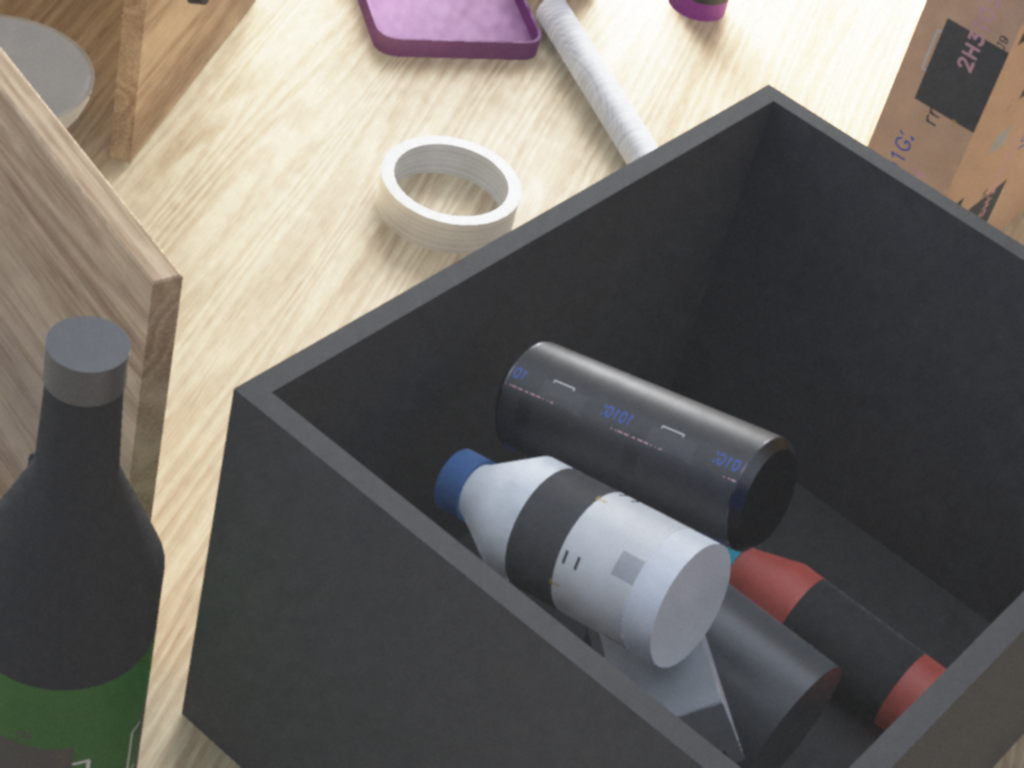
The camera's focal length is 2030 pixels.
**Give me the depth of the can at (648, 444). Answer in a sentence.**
That's 87.3 centimeters.

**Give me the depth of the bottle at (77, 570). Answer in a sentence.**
That's 76.6 centimeters.

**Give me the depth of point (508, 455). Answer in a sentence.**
That's 109.1 centimeters.

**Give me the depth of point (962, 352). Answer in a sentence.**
That's 107.9 centimeters.

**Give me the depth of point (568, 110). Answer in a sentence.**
That's 143.7 centimeters.

